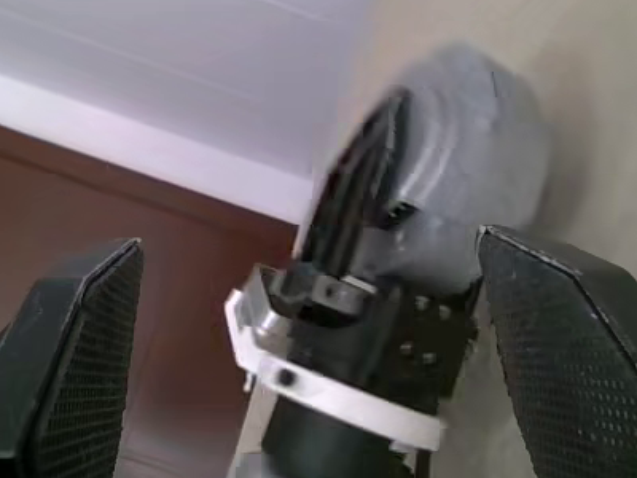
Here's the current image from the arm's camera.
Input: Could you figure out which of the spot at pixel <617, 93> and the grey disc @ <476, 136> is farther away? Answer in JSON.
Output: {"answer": "spot at pixel <617, 93>"}
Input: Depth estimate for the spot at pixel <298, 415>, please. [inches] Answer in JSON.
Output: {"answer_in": 7.8}
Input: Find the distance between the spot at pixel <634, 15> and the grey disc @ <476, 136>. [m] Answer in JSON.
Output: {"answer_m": 0.092}
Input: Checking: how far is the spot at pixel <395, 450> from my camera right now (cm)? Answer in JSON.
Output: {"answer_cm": 21.2}
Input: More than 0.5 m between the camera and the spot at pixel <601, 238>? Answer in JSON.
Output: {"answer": false}
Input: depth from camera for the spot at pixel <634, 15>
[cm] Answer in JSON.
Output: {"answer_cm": 22.6}
